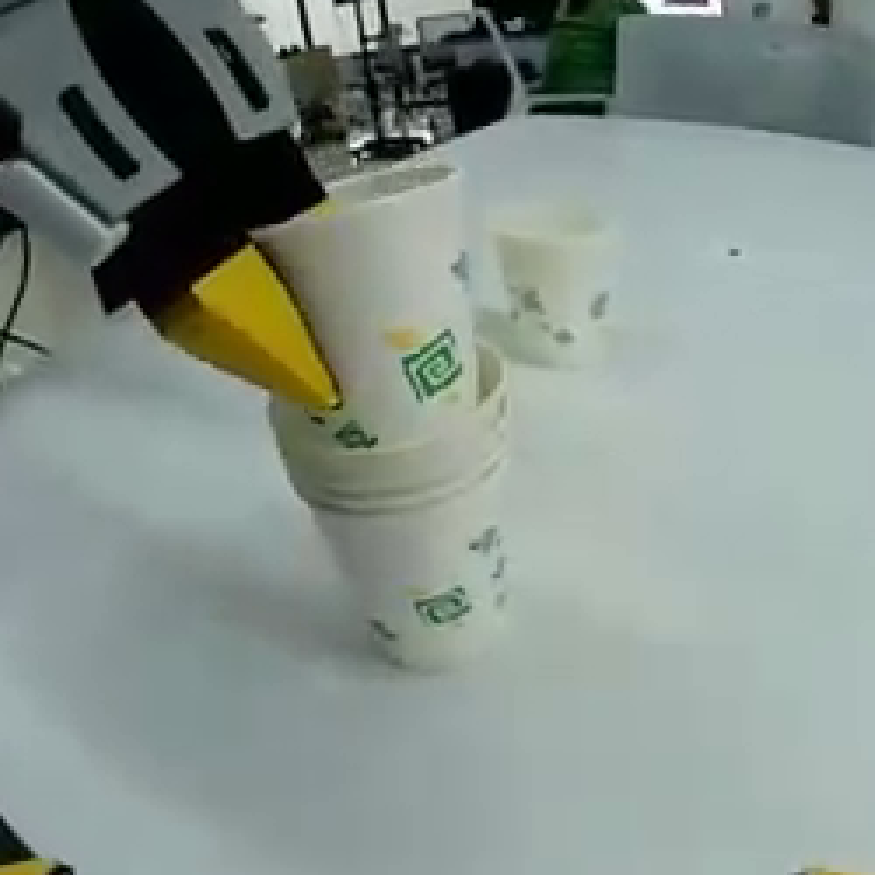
**Question:** How far back from the lens is the white paper cup at (554, 253) (cm)? A rough figure will do. Format: JSON
**Answer:** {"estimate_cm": 37}

**Question:** How broad is the white paper cup at (554, 253) (cm)? A rough figure will do. Format: JSON
**Answer:** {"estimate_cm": 6}

